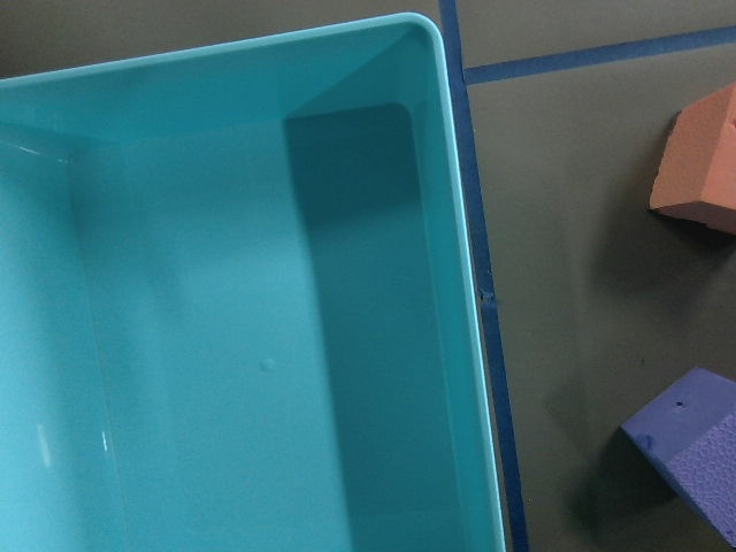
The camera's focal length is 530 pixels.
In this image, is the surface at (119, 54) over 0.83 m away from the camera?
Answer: no
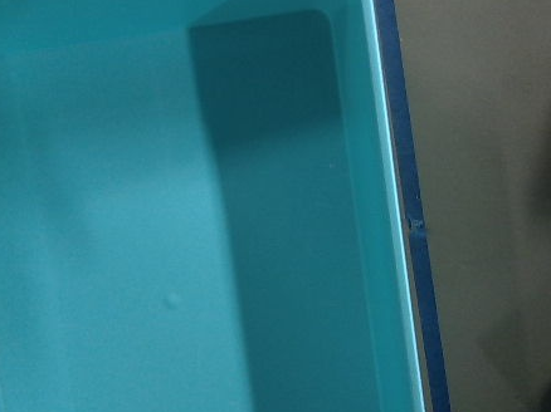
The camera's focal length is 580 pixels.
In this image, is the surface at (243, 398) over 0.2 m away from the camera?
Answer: yes
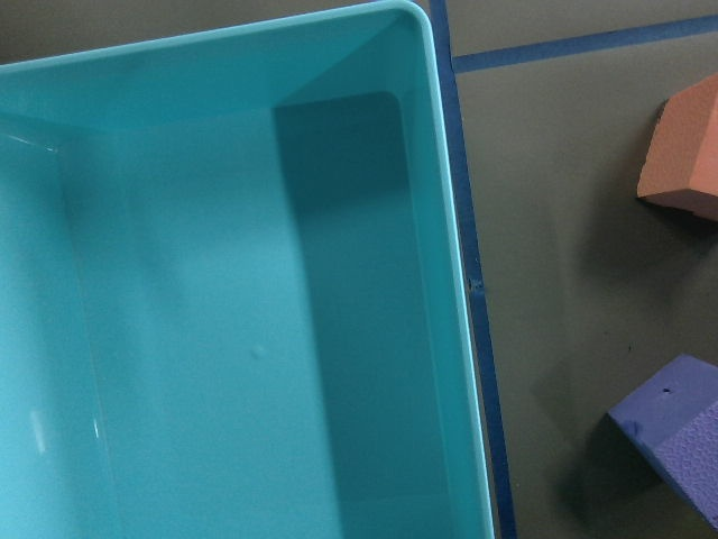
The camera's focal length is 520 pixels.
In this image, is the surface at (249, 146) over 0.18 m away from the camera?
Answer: yes
